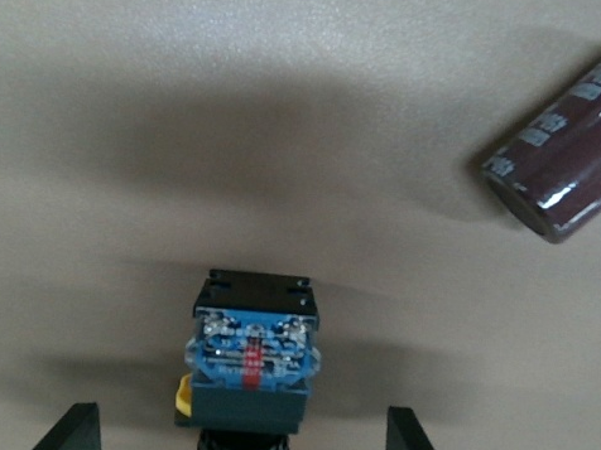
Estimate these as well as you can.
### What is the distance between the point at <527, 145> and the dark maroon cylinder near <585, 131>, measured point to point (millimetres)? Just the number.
13

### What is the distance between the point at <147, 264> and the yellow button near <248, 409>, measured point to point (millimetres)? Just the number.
55

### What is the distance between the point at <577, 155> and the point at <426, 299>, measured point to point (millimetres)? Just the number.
62

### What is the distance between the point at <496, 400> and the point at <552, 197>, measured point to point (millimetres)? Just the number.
84

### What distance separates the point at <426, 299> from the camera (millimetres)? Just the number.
161

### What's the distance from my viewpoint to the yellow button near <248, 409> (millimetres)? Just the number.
136

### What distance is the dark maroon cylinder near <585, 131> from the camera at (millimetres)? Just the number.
125

